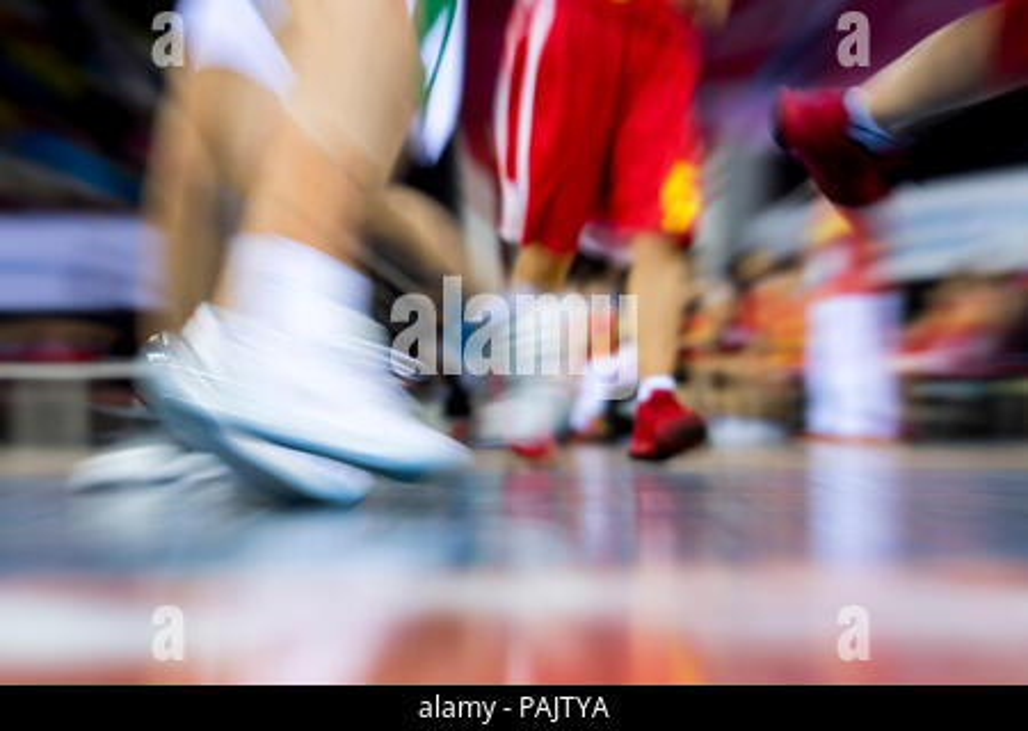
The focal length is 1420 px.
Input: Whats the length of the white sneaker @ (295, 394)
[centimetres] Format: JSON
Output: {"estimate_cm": 28}
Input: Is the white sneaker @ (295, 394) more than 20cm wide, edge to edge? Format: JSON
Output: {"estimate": false}
